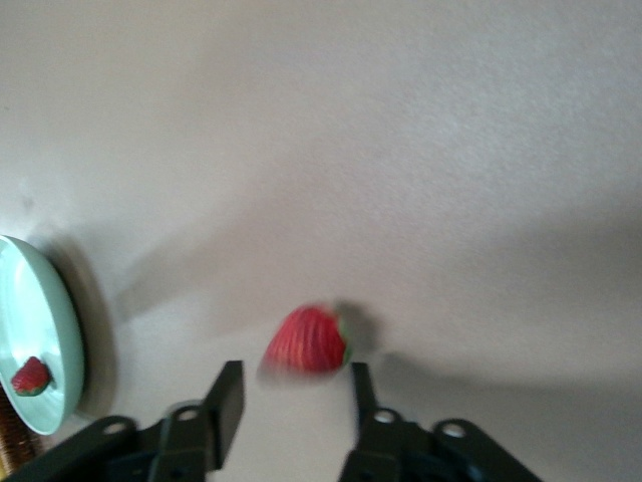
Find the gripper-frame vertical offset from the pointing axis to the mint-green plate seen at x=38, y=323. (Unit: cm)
Down: 5.6 centimetres

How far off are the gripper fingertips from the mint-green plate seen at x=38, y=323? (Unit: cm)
38.6 centimetres

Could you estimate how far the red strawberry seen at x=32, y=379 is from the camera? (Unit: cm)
40.4 centimetres

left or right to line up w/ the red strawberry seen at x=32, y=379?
Left

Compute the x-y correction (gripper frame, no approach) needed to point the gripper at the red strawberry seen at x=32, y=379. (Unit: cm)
Left: 29.3 centimetres; down: 11.1 centimetres

